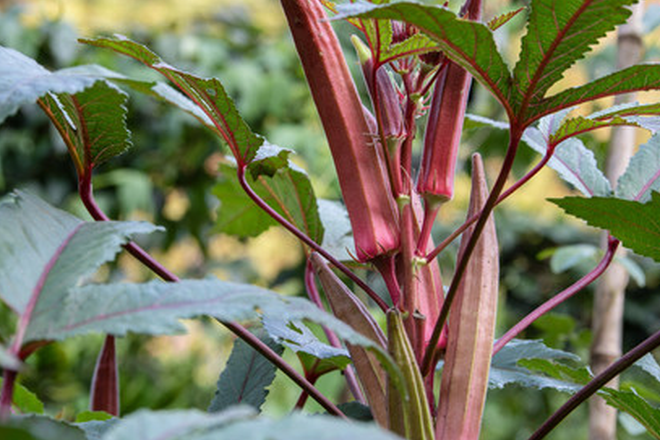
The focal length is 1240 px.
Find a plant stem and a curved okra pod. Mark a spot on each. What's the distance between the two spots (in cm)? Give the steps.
Plant stem: pixel (229, 325), depth ≈ 51.8 cm
Curved okra pod: pixel (338, 107), depth ≈ 53.7 cm
Difference in the image plane ≈ 10.2 cm
Depth difference = 53.7 − 51.8 = 1.9 cm
Straight-line distance = √(difference in the image plane² + depth difference²) = √(10.2² + 1.9²) = 10.4 cm
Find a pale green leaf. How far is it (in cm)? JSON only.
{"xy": [47, 254], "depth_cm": 47.4}
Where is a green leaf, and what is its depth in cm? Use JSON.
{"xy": [175, 307], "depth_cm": 43.9}
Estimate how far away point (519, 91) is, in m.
0.498
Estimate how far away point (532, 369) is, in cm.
57.2
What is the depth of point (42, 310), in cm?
44.7
